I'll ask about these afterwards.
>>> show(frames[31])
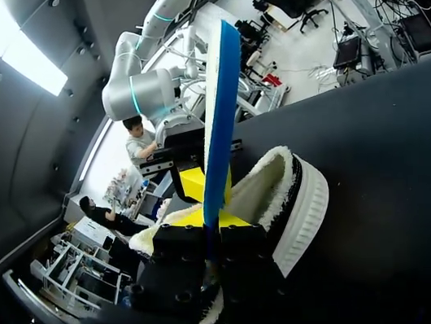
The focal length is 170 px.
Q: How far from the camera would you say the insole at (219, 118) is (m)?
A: 0.07
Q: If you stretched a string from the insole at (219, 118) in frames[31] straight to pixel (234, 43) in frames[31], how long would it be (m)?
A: 0.03
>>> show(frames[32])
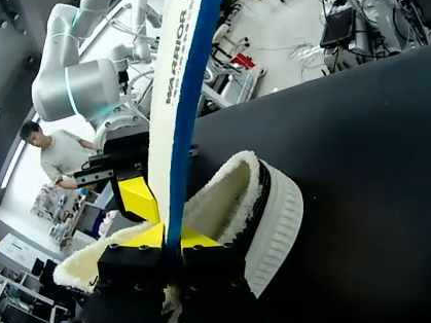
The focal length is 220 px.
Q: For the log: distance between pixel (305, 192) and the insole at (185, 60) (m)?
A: 0.14
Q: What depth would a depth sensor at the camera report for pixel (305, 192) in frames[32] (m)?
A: 0.16
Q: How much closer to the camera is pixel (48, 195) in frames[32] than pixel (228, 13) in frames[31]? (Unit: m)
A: 0.76
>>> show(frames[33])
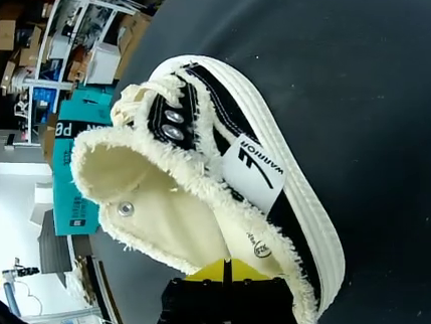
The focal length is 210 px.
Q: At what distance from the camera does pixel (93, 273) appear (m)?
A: 0.99
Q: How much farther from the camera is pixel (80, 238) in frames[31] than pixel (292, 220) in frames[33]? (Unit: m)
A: 2.50
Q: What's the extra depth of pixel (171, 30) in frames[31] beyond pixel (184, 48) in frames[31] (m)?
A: 2.67
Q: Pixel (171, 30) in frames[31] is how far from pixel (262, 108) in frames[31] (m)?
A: 4.35
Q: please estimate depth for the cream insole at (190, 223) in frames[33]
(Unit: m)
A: 0.13
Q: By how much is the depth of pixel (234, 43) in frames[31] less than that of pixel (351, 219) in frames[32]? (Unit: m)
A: 0.06
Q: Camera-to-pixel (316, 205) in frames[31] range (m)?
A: 0.11
